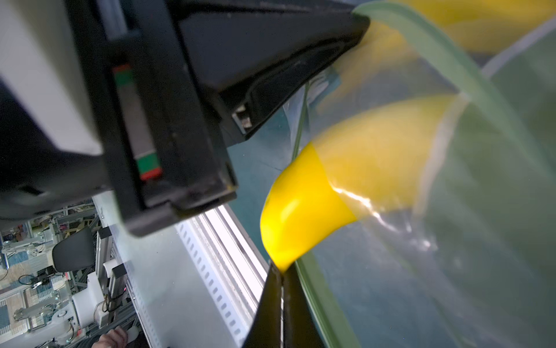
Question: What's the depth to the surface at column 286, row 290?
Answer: I'd estimate 7.4 centimetres.

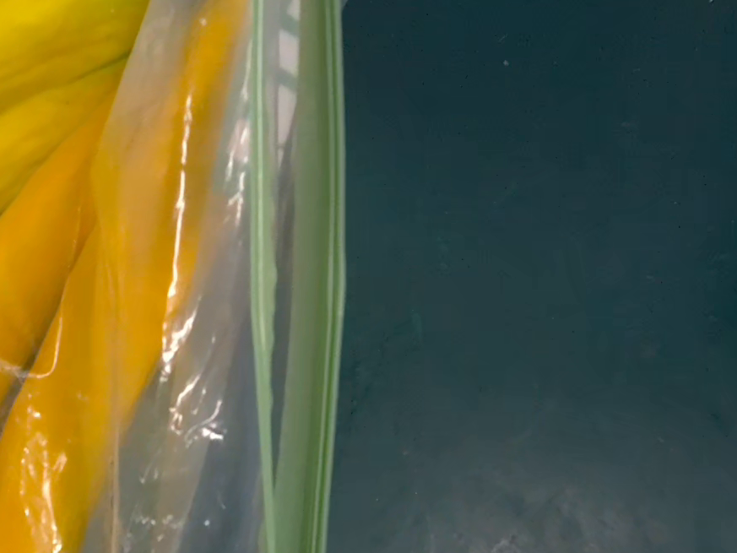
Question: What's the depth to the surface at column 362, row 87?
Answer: I'd estimate 27.0 centimetres.

